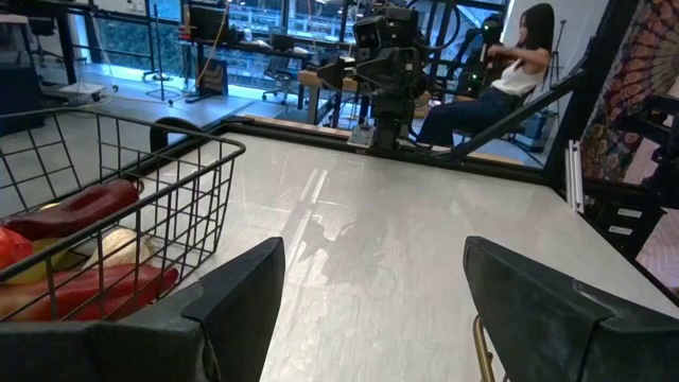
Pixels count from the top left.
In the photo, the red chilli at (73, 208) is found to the left of the gripper.
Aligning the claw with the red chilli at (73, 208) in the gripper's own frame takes 26.4 centimetres left and 6.6 centimetres down.
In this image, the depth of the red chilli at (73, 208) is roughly 31.9 centimetres.
